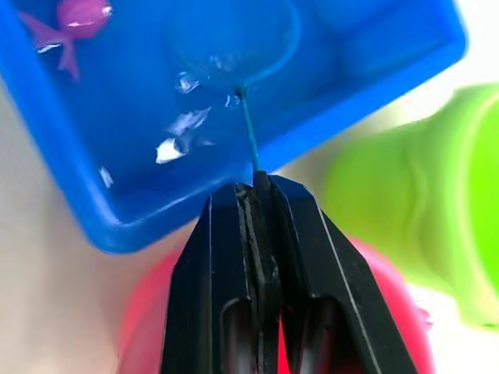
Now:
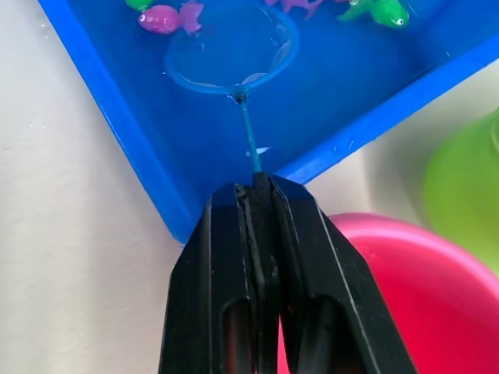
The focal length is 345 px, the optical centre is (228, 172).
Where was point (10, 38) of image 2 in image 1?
out of view
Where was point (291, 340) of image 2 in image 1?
on the gripper
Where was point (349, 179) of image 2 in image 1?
hidden
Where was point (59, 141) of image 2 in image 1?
out of view
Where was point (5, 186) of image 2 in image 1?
out of view
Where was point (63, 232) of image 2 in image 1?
out of view
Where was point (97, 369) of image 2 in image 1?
out of view
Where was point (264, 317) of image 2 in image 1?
on the gripper
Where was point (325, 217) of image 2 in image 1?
on the gripper
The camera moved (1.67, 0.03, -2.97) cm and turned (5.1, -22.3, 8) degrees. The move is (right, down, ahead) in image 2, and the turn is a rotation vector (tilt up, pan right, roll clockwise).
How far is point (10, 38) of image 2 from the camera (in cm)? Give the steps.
In image 1: out of view, so can't triangulate
Depth ≈ 23.0 cm
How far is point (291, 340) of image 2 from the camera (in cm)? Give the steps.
In image 1: it moves with the camera, so can't triangulate
Depth ≈ 6.3 cm
